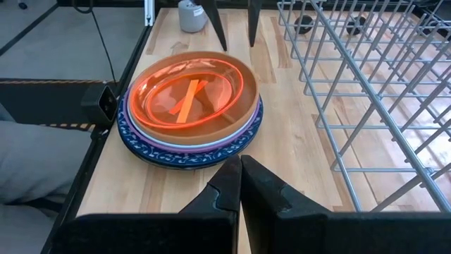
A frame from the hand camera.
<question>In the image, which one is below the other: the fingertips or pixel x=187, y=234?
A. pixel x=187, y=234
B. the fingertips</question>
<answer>A</answer>
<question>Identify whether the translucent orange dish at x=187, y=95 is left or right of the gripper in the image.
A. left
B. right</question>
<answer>A</answer>
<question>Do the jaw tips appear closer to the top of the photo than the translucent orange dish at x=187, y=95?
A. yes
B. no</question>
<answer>B</answer>
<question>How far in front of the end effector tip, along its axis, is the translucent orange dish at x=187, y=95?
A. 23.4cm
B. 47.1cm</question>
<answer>A</answer>
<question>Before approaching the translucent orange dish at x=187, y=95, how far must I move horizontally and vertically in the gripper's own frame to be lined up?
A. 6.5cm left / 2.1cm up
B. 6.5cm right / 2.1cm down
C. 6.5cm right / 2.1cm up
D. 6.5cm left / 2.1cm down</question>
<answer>D</answer>
